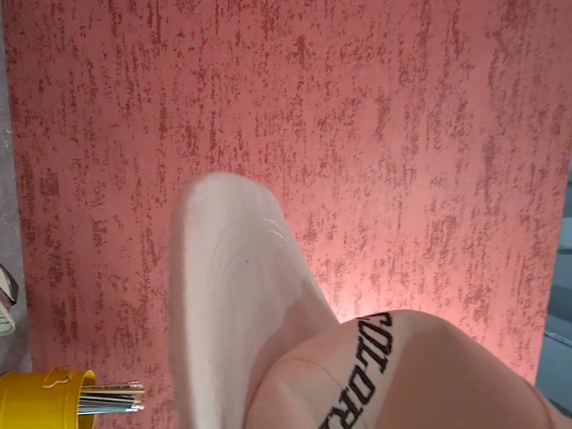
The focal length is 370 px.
Prompt: For this image, determine the depth of the point at (16, 26). Report lengths in cm. Tell me briefly.
Response: It's about 52.3 cm away.

Prompt: How much distance separates the camera from the point at (350, 324)? Report lengths in cm. Tell me briefly.
Response: I'd say 17.3 cm.

Prompt: Say the depth of the point at (163, 187). Report lengths in cm. Tell me briefly.
Response: I'd say 59.6 cm.

Prompt: Say which is more distant from the camera: the point at (405, 204) or the point at (126, 304). Tell me briefly.
Response: The point at (405, 204) is more distant.

Prompt: camera to the point at (93, 232) distance pls
Report lengths in cm. Tell me briefly.
Response: It's about 57.2 cm away.

Prompt: what's the real distance the point at (16, 26) to the point at (255, 102)
Report lengths in cm. Tell me briefly.
Response: Roughly 38.1 cm in a straight line.

Prompt: Range to the point at (255, 102)? Report lengths in cm. Tell me briefly.
Response: 62.1 cm, roughly.

